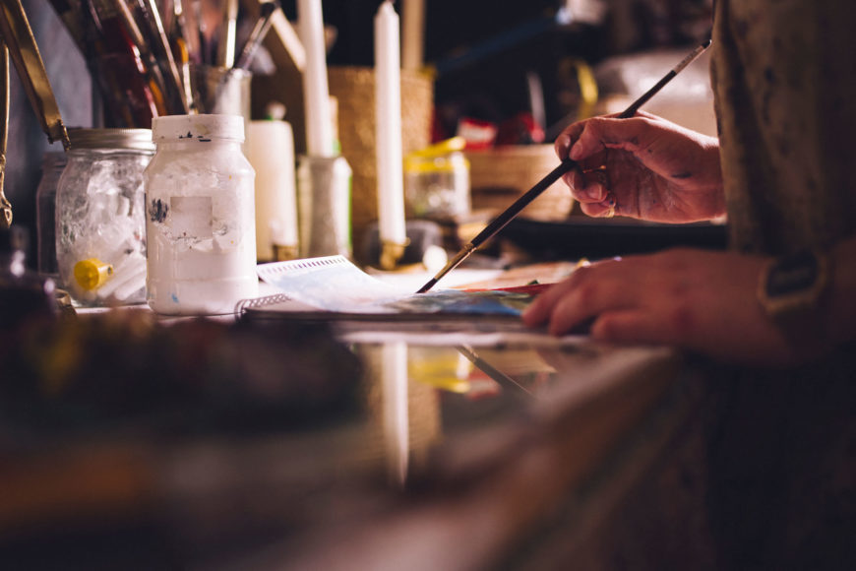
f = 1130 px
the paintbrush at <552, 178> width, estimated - 7 millimeters
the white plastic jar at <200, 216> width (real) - 77 millimeters
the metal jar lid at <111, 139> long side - 66 millimeters
